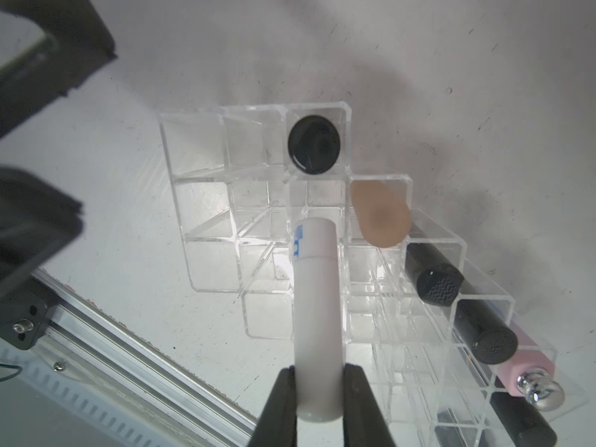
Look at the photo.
Guess how far the spot at pixel (x=375, y=270) is from the lens. (Unit: centimetres) 18.4 cm
farther from camera: the spot at pixel (x=552, y=127) or the spot at pixel (x=296, y=303)? The spot at pixel (x=552, y=127)
Checking: how far is the spot at pixel (x=137, y=336) from my camera right now, in centimetres? 23.5 cm
farther from camera: the spot at pixel (x=229, y=83) or the spot at pixel (x=314, y=381)? The spot at pixel (x=229, y=83)
What depth would a depth sensor at the camera report for the spot at pixel (x=120, y=130), in centimetres? 18.5 cm
Quick check: how far is the spot at pixel (x=137, y=336) from the spot at pixel (x=296, y=303), in centimetres? 21.2 cm
